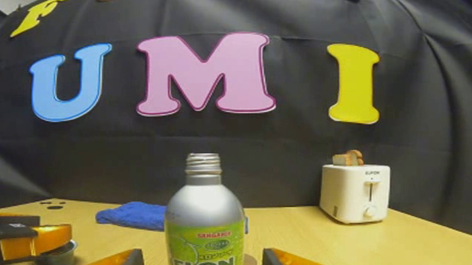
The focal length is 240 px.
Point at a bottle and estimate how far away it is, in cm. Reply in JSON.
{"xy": [203, 211], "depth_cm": 18.1}
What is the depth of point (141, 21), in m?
0.595
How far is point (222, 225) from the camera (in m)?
0.182
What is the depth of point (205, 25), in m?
0.588
